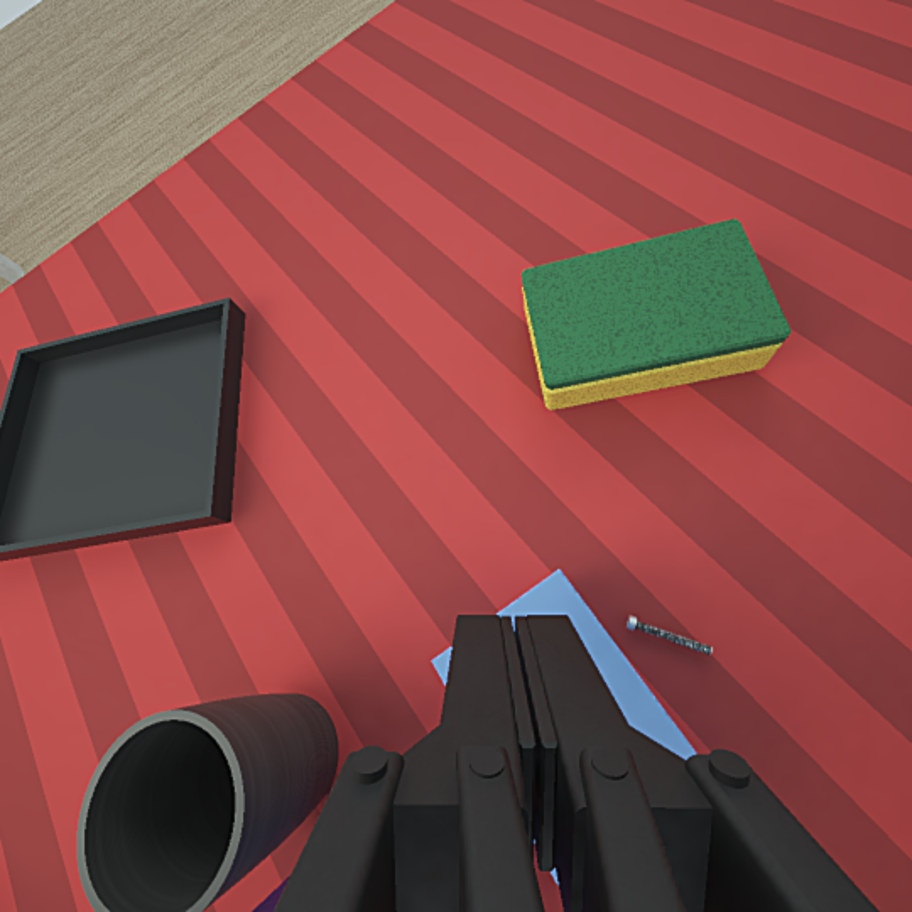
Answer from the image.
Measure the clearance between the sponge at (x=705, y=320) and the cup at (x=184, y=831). about 14.1 centimetres
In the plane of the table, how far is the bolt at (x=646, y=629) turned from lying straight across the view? about 20°
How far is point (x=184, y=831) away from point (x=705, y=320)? about 23.6 centimetres
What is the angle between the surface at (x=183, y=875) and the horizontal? about 89°
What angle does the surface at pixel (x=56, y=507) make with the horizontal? about 0°
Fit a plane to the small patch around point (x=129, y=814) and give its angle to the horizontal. about 89°
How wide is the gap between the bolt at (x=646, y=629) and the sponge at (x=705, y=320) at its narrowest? about 8.2 centimetres
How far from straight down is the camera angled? about 23°
